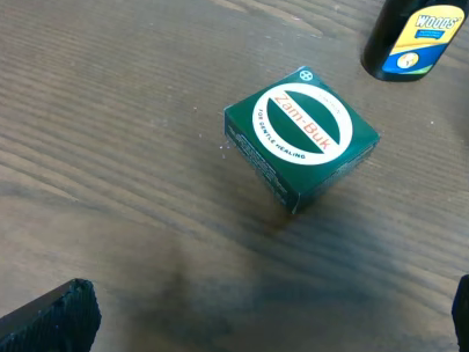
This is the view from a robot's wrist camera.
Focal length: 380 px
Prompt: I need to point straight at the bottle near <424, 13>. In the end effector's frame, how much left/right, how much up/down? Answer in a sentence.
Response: To center the bottle near <424, 13> on the tool axis, the gripper moves 94 millimeters to the right and 55 millimeters up.

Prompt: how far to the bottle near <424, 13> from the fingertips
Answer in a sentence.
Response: Right now, the bottle near <424, 13> is 200 millimeters from the gripper tips.

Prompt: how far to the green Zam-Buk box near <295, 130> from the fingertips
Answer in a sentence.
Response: Right now, the green Zam-Buk box near <295, 130> is 124 millimeters from the gripper tips.

